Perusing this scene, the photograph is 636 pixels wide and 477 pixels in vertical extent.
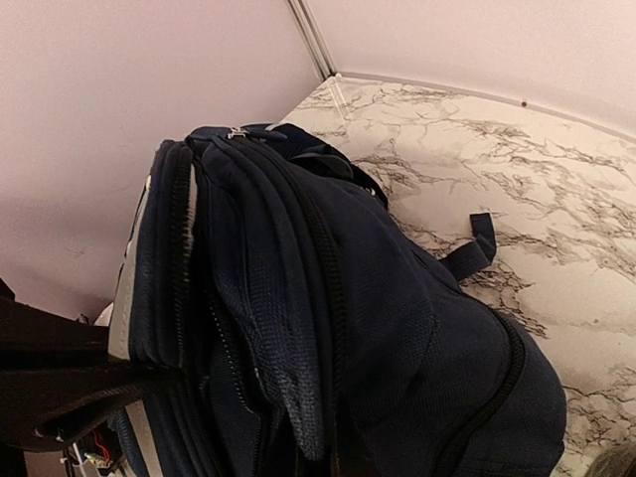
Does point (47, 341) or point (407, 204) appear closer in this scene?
point (47, 341)

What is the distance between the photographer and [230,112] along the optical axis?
62.0cm

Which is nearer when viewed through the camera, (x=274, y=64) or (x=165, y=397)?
(x=165, y=397)

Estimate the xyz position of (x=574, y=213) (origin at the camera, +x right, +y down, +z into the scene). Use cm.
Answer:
(29.9, -2.6, 30.7)

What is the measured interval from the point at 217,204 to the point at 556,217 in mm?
373

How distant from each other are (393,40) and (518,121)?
274mm

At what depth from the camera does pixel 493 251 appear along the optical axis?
32.1 centimetres

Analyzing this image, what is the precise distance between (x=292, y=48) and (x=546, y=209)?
58.0cm

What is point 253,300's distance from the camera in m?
0.081

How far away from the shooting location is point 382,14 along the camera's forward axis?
510 millimetres

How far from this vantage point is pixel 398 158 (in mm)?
461

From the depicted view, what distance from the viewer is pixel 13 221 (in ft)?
1.339

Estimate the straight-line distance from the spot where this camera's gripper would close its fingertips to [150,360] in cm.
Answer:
5.8

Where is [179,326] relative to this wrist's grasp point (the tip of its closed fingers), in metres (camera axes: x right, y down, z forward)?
(-0.041, -0.024, 0.004)

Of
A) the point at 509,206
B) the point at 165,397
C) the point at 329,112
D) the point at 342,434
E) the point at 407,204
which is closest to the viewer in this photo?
the point at 342,434

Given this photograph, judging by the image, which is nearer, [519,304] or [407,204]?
[519,304]

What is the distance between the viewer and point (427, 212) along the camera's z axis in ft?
1.282

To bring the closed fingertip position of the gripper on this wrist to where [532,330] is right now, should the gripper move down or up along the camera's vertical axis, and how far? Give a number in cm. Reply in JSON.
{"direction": "down", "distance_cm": 3.6}

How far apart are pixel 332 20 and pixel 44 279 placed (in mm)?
735

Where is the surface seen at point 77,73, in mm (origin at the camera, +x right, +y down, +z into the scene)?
(-360, -252, 404)

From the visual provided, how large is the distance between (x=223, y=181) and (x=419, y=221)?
0.324 m

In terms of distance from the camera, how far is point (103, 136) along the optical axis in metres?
0.475

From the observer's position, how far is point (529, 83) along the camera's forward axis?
417 millimetres

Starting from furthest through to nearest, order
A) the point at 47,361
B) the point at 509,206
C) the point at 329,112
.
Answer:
the point at 329,112 → the point at 509,206 → the point at 47,361

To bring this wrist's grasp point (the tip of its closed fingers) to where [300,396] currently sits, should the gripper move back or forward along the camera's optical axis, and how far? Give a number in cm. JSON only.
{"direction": "back", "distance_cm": 2.6}

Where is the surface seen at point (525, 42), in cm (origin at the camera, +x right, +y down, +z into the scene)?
(30.9, -27.8, 37.0)

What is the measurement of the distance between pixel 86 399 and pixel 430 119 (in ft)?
1.727
